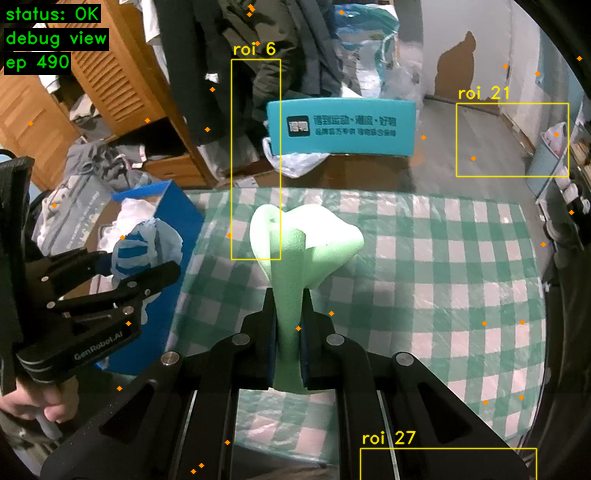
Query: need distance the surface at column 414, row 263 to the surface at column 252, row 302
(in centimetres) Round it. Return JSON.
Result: {"estimate_cm": 24}
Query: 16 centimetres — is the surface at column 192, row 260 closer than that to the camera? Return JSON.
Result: {"estimate": false}
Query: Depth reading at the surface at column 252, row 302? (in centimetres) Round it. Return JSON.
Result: {"estimate_cm": 31}
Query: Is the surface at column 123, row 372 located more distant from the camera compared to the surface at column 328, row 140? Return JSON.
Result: {"estimate": false}
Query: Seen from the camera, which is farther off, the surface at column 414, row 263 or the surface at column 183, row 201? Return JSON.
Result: {"estimate": "surface at column 183, row 201"}
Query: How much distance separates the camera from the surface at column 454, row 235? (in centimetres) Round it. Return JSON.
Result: {"estimate_cm": 29}
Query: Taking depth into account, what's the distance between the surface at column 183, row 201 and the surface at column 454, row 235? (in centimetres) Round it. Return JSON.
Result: {"estimate_cm": 45}
